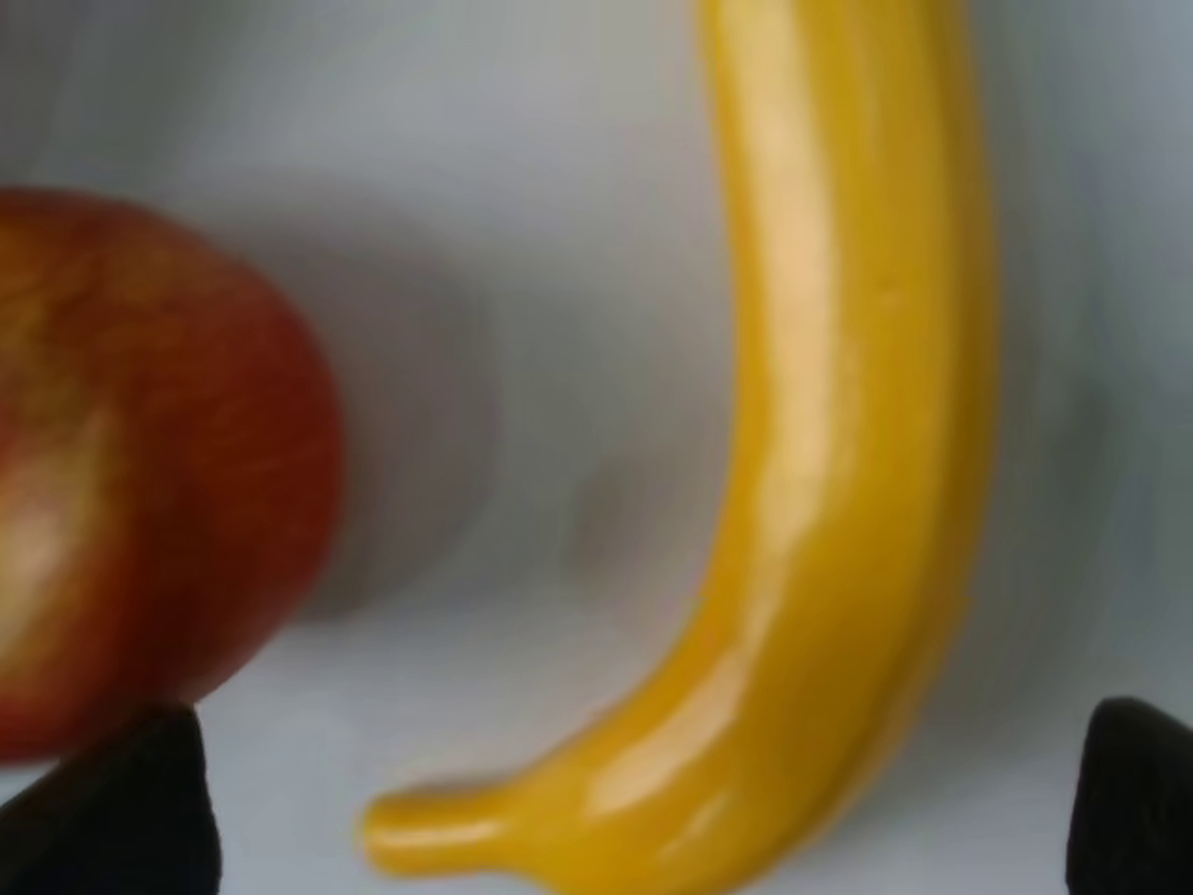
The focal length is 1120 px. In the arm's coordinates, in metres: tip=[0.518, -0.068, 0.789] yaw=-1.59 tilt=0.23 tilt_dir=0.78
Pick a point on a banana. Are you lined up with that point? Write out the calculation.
Banana: pixel (796, 672)
Spot straight below the gripper: (689, 543)
Gap right in the image ≈ 0.017 m
Gap up in the image ≈ -0.006 m
Image right, in the arm's axes = (cos(yaw), sin(yaw)) = (cos(-1.59), sin(-1.59)) = (-0.019, -1.000)
Image up, in the arm's axes = (-sin(yaw), cos(yaw)) = (1.000, -0.019)
Move = gap right · image right + gap up · image up = 0.017 · (-0.019, -1.000) + (-0.006) · (1.000, -0.019) = (-0.006, -0.017) m
Goal = tip + move = (0.518, -0.068) + (-0.006, -0.017) = (0.512, -0.085) m
Distance to move = √((-0.006)² + (-0.017)²) = 0.018 m
Lined up (within 0.02 m)? 0.018 < 0.02, so yes
